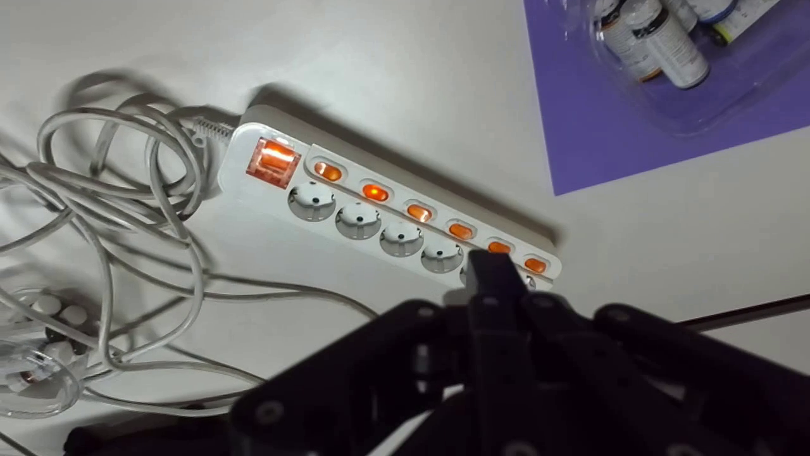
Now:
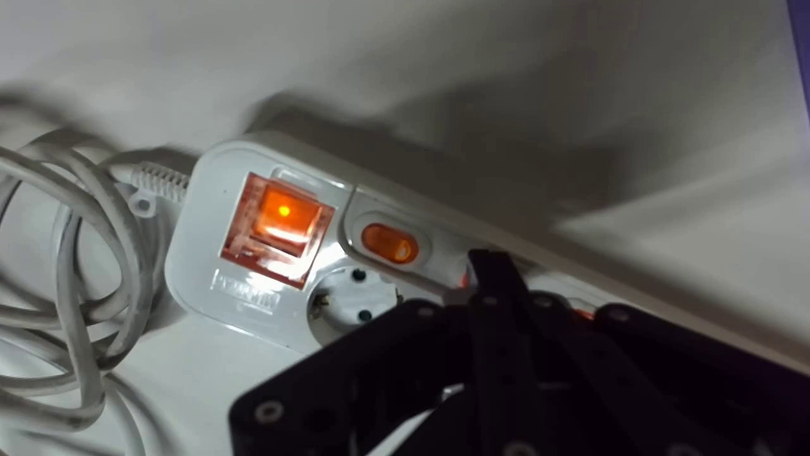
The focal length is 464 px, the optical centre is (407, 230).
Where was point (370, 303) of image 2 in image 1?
[318, 195]
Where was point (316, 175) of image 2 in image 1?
[293, 139]
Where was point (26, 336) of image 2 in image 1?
[130, 202]
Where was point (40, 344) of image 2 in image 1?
[138, 206]
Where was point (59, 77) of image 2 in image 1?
[145, 67]
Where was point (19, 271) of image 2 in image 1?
[123, 167]
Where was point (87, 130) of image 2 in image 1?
[160, 95]
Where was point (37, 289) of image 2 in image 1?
[136, 178]
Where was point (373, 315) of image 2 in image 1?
[320, 200]
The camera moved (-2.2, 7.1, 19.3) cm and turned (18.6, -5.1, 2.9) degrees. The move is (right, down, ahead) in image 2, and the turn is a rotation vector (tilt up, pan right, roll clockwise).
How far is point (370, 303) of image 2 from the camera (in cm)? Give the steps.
Match in image 1: (318, 195)
Lens distortion: small
Without the rotation = (318, 195) rotated by (-18.6, 5.1, -2.9) degrees = (361, 351)
Shift in y = 351 - 303 = 48 px
Pixels from centre = 351 - 230 = 121 px
Depth = (focal length * move down - pixels from centre * move ahead) / shift = (464 * 7.1 - 121 * 19.3) / 48 = (3294.4 - 2335.3) / 48 = 959.1 / 48 = 20.0 cm
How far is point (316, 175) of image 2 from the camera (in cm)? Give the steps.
Match in image 1: (293, 139)
Lens distortion: small
Without the rotation = (293, 139) rotated by (-18.6, 5.1, -2.9) degrees = (337, 296)
Shift in y = 296 - 175 = 121 px
Pixels from centre = 296 - 230 = 66 px
Depth = (focal length * move down - pixels from centre * move ahead) / shift = (464 * 7.1 - 66 * 19.3) / 121 = (3294.4 - 1273.8) / 121 = 2020.6 / 121 = 16.7 cm
